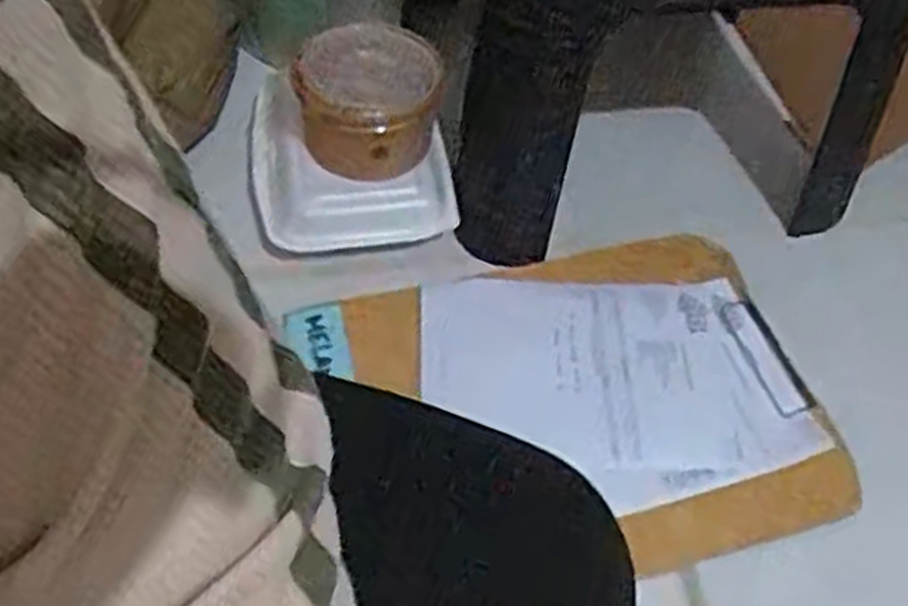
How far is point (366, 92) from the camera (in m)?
0.63
